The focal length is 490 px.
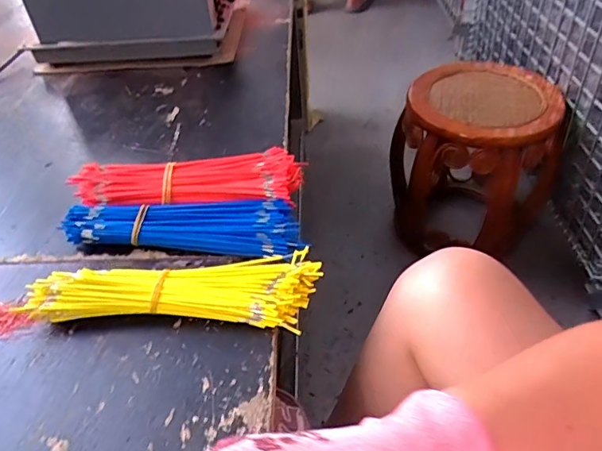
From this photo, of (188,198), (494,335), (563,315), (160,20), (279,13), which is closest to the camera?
(494,335)

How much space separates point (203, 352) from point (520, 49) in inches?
43.57

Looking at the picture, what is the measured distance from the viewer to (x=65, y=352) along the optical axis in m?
0.438

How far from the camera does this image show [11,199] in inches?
23.76

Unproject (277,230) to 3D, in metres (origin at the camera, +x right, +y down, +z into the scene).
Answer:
(-0.025, 0.005, 0.508)

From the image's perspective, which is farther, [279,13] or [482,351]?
[279,13]

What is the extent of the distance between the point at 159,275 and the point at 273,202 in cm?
14.4

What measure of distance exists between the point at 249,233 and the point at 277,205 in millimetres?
47

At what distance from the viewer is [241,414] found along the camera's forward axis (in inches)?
15.21

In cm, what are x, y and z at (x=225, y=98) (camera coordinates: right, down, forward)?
(-11.5, -19.4, 74.9)

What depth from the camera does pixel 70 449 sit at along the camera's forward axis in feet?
1.244

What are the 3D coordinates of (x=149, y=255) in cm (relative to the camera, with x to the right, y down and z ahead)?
(-15.9, 3.1, 51.6)

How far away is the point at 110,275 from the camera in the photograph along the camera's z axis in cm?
47.1

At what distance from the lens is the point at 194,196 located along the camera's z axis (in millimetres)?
546

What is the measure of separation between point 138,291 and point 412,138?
74.5 centimetres

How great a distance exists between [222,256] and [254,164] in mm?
123

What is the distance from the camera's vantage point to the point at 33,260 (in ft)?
1.717

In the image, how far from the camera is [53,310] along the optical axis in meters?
0.445

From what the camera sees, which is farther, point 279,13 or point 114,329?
point 279,13

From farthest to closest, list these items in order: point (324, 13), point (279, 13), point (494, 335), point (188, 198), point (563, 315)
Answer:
point (324, 13) > point (563, 315) > point (279, 13) > point (188, 198) > point (494, 335)

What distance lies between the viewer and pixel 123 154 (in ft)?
2.158

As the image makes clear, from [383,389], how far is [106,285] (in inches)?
11.56

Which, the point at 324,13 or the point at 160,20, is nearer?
the point at 160,20
